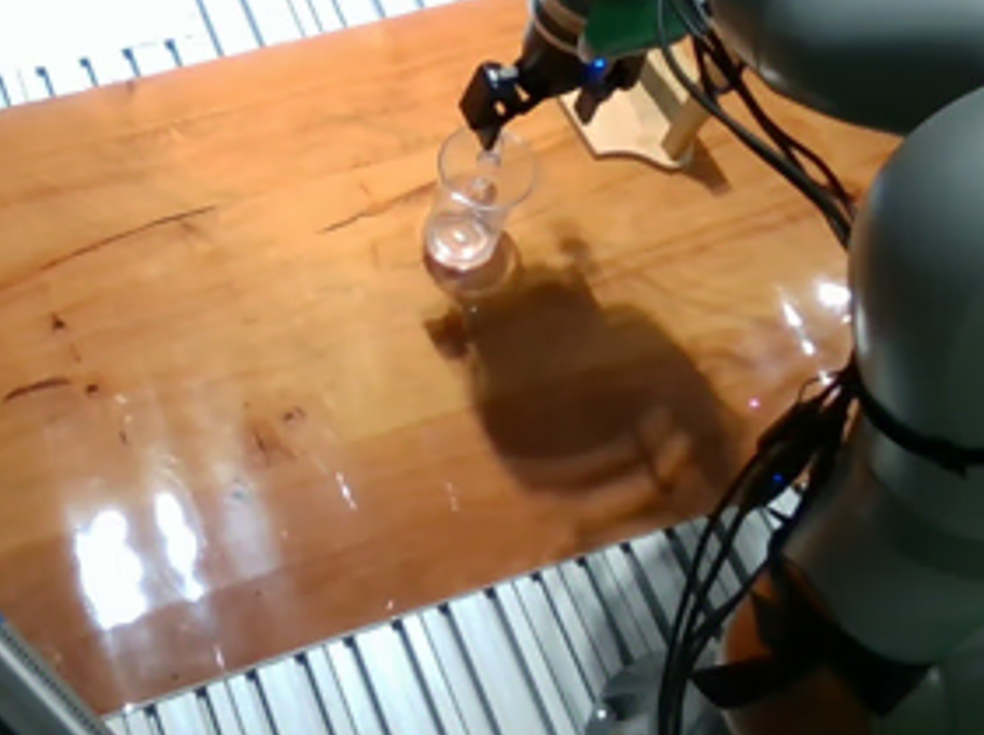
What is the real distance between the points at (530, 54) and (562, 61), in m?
0.033
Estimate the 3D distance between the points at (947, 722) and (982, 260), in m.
0.378
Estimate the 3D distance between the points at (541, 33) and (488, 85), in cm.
6.2
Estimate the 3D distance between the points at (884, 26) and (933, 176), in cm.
13.4
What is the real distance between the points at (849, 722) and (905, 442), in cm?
20.2
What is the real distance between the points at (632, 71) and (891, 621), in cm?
54.2
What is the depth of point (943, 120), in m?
0.743
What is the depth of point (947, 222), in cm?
71.4
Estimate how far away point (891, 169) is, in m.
0.749
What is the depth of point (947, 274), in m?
0.717
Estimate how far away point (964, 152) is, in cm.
72.1
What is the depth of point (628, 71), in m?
1.289
